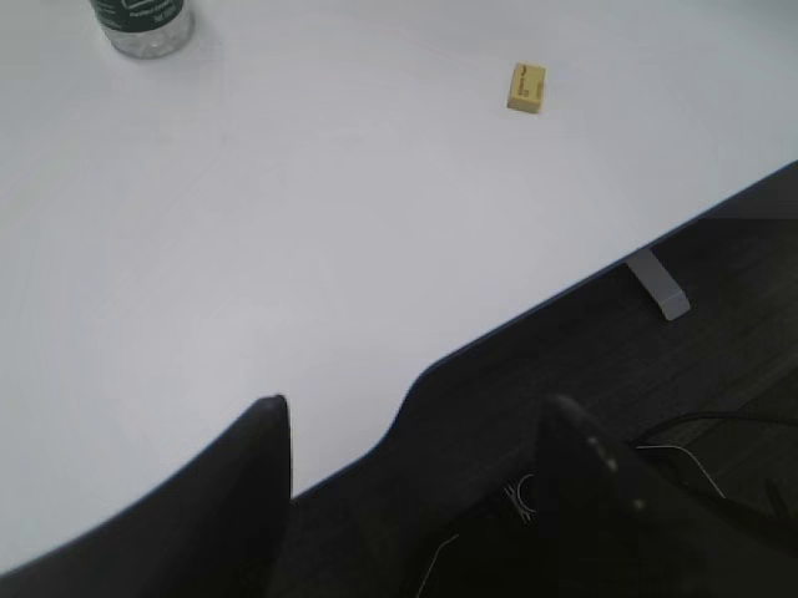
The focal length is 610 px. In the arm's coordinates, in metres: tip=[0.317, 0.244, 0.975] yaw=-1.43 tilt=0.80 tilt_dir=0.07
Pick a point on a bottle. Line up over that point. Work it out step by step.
Bottle: pixel (142, 28)
Spot straight below the gripper: (358, 544)
Error right in the image ~ -0.155 m
Error up in the image ~ 0.287 m
Image right, in the arm's axes = (cos(yaw), sin(yaw)) = (cos(-1.43), sin(-1.43)) = (0.140, -0.990)
Image up, in the arm's axes = (-sin(yaw), cos(yaw)) = (0.990, 0.140)
Move = error right * image right + error up * image up = -0.155 * (0.140, -0.990) + 0.287 * (0.990, 0.140) = (0.262, 0.194) m
Target = tip + move = (0.317, 0.244) + (0.262, 0.194) = (0.579, 0.438) m
Distance to move = sqrt(0.262**2 + 0.194**2) = 0.326 m
Lined up before moving (within 0.02 m)? 0.326 >= 0.02, so no
